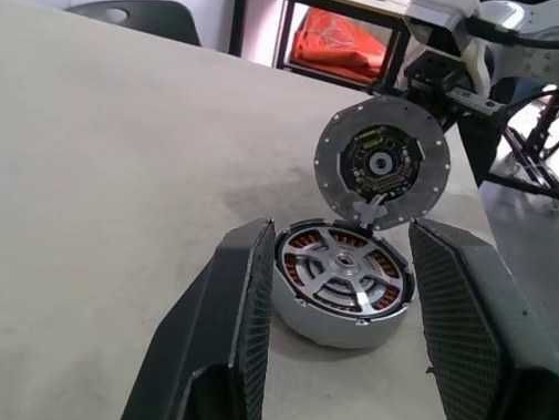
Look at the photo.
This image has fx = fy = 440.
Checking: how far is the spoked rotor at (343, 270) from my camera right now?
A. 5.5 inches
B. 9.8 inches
B. 9.8 inches
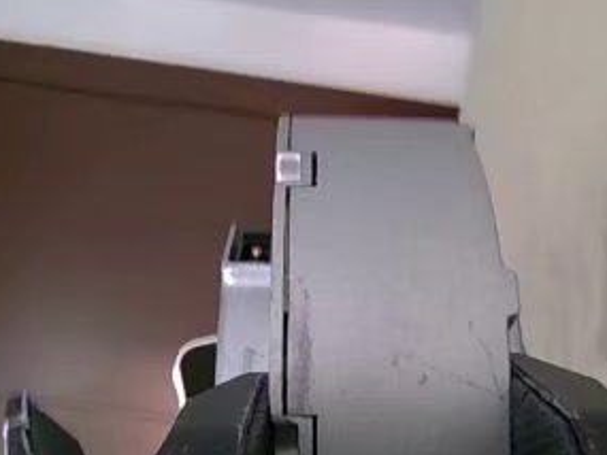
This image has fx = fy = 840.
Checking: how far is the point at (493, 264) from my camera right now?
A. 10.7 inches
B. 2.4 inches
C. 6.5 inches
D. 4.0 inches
D. 4.0 inches
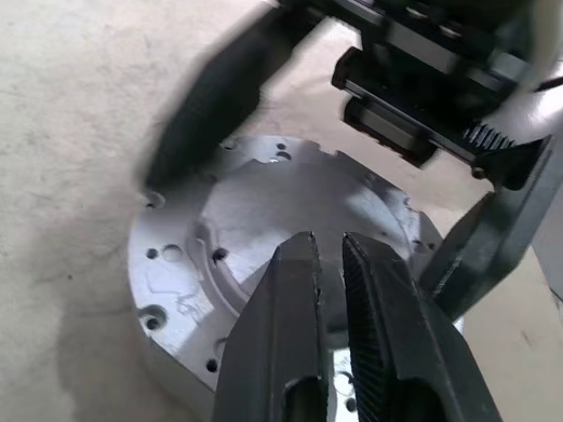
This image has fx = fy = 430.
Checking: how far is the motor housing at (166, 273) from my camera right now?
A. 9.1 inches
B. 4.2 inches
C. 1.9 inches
B. 4.2 inches
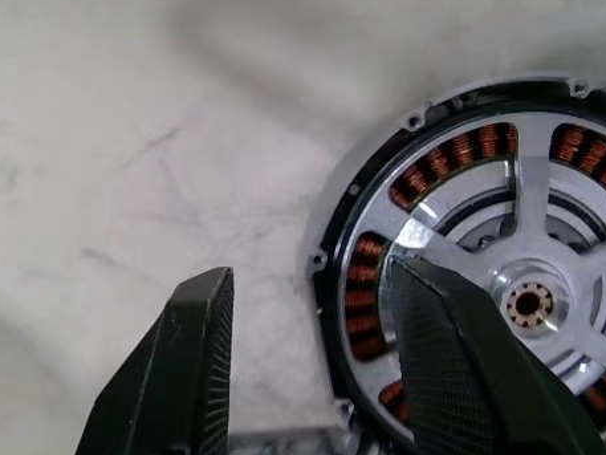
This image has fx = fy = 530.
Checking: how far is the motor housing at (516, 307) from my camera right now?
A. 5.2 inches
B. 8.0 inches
A. 5.2 inches
